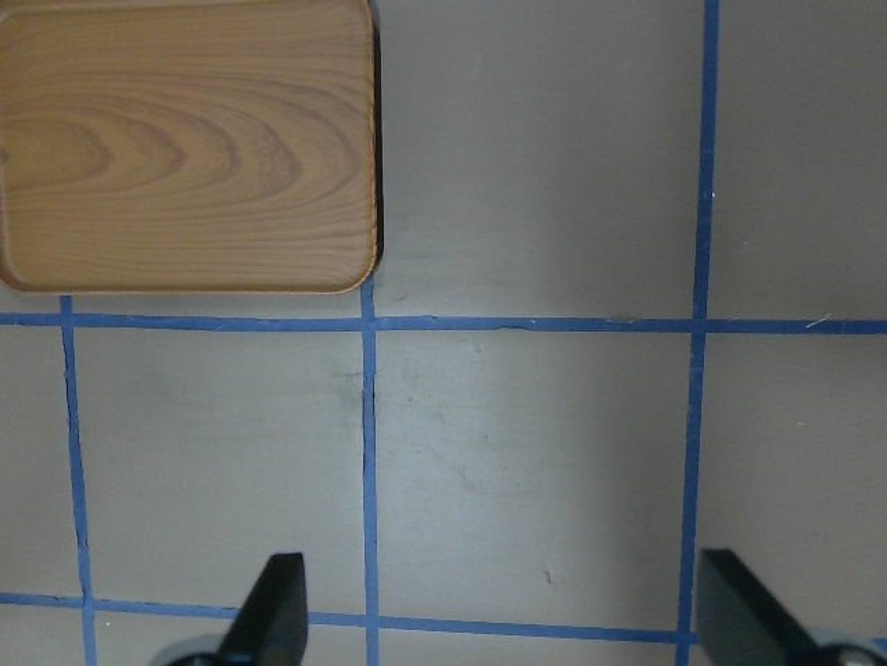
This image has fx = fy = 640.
1. What advance is still needed to bring the fingertips level with the tray seen at (189, 142) (cm)? Return JSON.
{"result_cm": 33.6}
2. The tray seen at (189, 142) sideways from the fingers: how far (cm)? Return JSON. Use signs: + is right.
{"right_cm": -20.5}
3. wrist camera vertical offset from the tool axis to the tray seen at (189, 142)
Answer in cm. Return JSON. Positive means up.
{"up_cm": 16.7}
